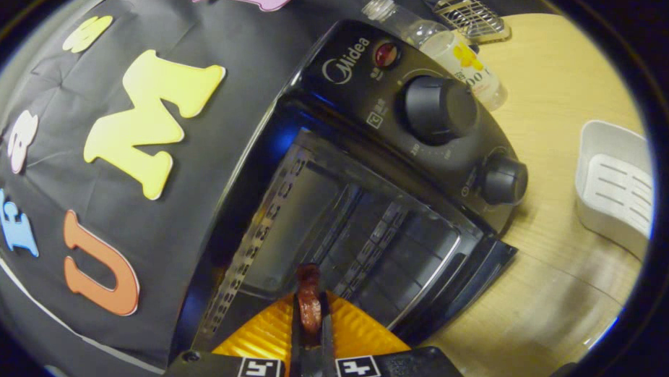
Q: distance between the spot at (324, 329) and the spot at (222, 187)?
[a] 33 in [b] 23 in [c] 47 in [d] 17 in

[d]

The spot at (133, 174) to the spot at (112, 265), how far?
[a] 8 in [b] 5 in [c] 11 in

[c]

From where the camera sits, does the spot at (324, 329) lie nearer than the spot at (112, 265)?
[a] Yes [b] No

[a]

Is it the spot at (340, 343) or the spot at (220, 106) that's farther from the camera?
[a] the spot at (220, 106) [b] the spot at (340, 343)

[a]

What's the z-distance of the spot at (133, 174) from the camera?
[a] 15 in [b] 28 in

[a]

